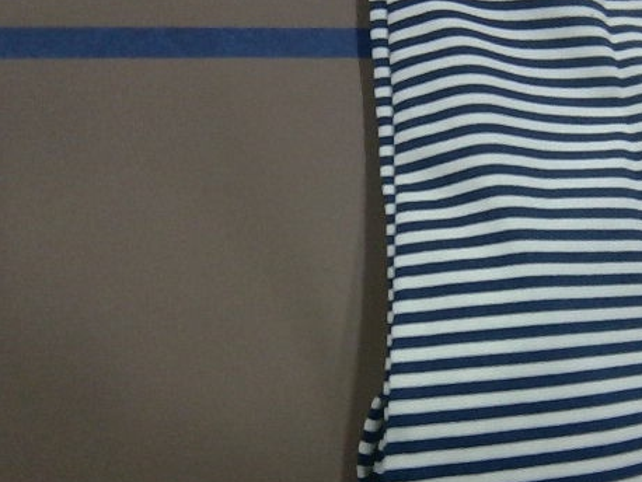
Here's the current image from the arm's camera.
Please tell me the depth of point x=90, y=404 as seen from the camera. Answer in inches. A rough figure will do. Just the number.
7
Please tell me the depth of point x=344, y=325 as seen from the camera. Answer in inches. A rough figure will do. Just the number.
7
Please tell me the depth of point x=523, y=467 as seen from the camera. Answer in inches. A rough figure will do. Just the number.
7
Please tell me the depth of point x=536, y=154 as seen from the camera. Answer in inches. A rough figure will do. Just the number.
8
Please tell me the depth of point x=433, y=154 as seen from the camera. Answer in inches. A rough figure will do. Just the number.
8
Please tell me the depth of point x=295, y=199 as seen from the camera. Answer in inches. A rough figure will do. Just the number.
8
